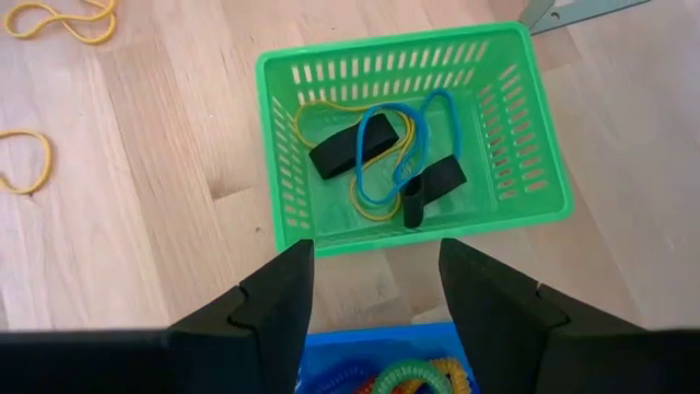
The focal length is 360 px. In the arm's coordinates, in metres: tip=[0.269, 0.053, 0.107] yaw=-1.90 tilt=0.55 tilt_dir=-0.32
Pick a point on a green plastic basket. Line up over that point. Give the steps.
Green plastic basket: at (473, 60)
Going straight down, the gripper lands at: (366, 259)
Gap right in the image ~ 0.067 m
Gap up in the image ~ 0.122 m
Image right, in the arm's axes = (cos(yaw), sin(yaw)) = (cos(-1.90), sin(-1.90)) = (-0.323, -0.946)
Image up, in the arm's axes = (-sin(yaw), cos(yaw)) = (0.946, -0.323)
Move = gap right * image right + gap up * image up = 0.067 * (-0.323, -0.946) + 0.122 * (0.946, -0.323) = (0.094, -0.103) m
Goal = tip + move = (0.269, 0.053) + (0.094, -0.103) = (0.363, -0.050) m
Length of the move = sqrt(0.094**2 + (-0.103)**2) = 0.139 m
Lined up before the move (within 0.02 m)? 0.139 >= 0.02, so no
